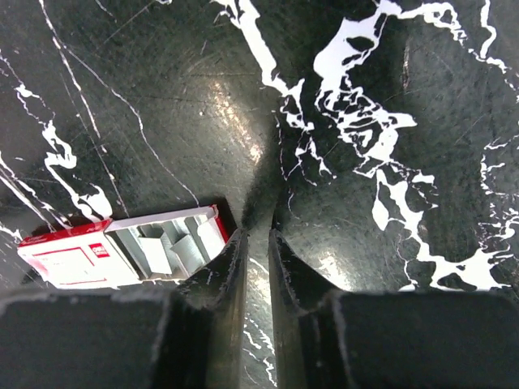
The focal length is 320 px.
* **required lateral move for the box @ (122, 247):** left
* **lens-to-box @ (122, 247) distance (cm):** 17
